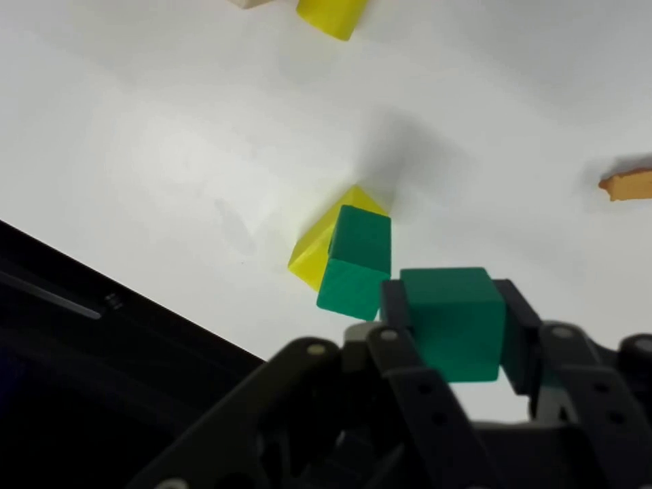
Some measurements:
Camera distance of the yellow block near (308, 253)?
11.7 inches

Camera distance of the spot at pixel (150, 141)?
12.0 inches

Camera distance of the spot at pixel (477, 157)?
11.2 inches

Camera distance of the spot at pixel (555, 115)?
10.5 inches

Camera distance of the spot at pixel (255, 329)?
14.4 inches

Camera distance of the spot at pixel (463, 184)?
11.6 inches

